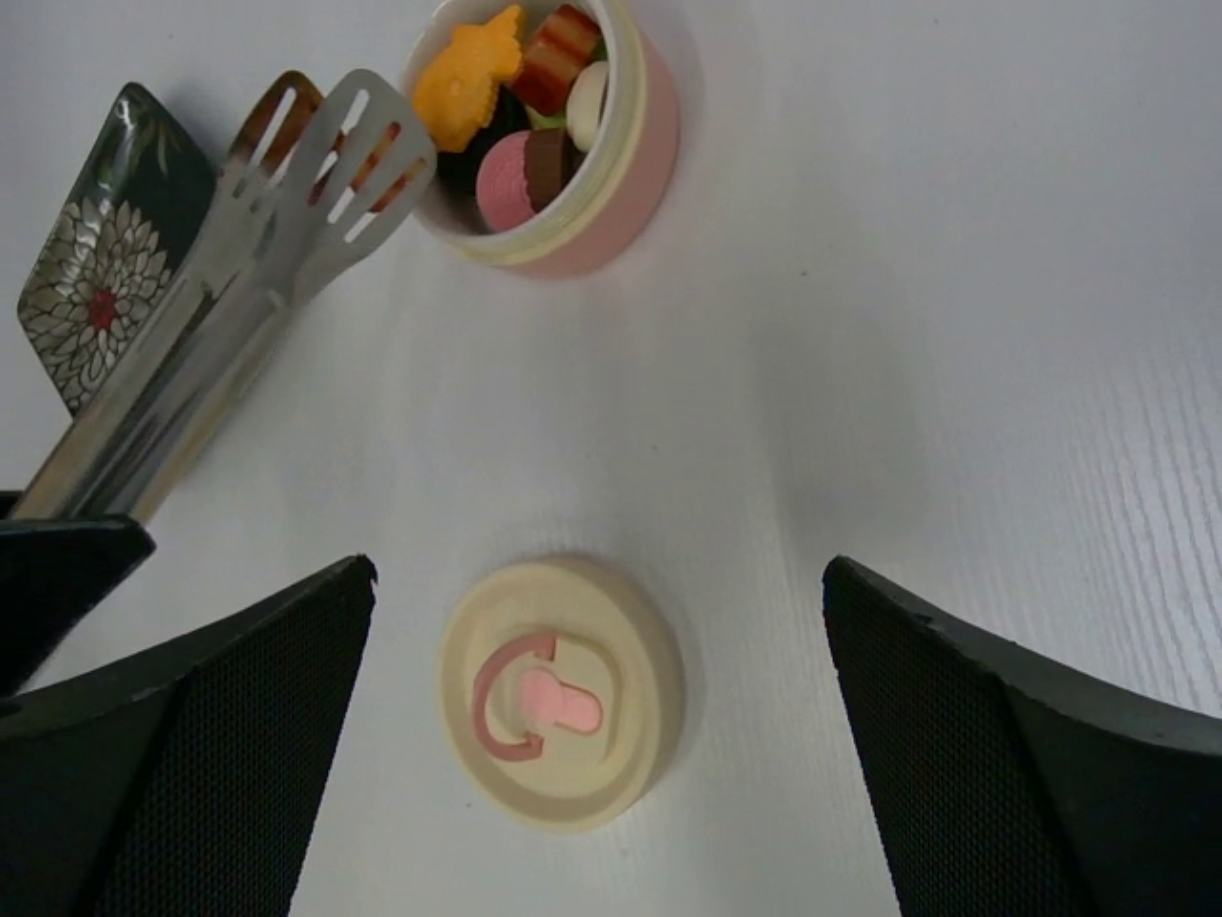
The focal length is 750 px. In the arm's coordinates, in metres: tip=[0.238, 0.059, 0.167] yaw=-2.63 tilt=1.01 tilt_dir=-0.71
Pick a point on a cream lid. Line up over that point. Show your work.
Cream lid: pixel (562, 669)
Going straight down, the gripper lands at: (790, 535)
Offset right in the picture ≈ -0.092 m
Offset up in the picture ≈ -0.058 m
Picture right, in the arm's axes = (cos(yaw), sin(yaw)) = (cos(-2.63), sin(-2.63)) = (-0.872, -0.490)
Picture up, in the arm's axes = (-sin(yaw), cos(yaw)) = (0.490, -0.872)
Move = offset right × picture right + offset up × picture up = -0.092 × (-0.872, -0.490) + (-0.058) × (0.490, -0.872) = (0.052, 0.096) m
Target = tip + move = (0.238, 0.059) + (0.052, 0.096) = (0.290, 0.155) m
Length of the move = √(0.052² + 0.096²) = 0.109 m
Lined up already (within 0.02 m)? 0.109 ≥ 0.02, so no
